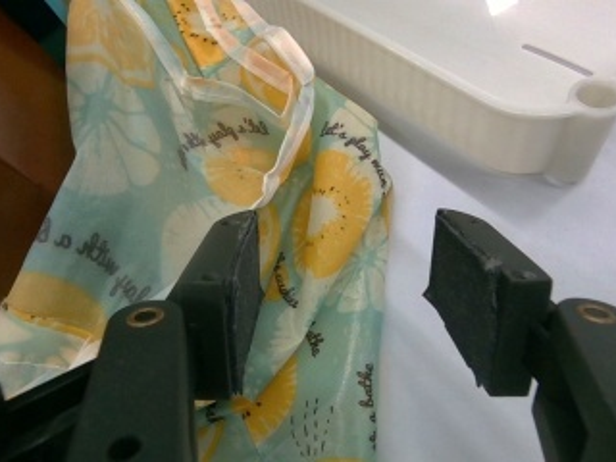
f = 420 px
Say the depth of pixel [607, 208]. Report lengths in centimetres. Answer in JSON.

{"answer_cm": 14.8}

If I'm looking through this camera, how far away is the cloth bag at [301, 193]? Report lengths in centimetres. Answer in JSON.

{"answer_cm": 15.6}

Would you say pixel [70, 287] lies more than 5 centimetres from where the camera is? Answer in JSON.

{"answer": true}

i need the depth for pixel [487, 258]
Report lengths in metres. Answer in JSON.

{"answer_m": 0.078}

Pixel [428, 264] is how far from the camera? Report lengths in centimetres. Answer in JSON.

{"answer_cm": 15.4}

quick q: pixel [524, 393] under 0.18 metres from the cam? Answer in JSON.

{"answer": true}

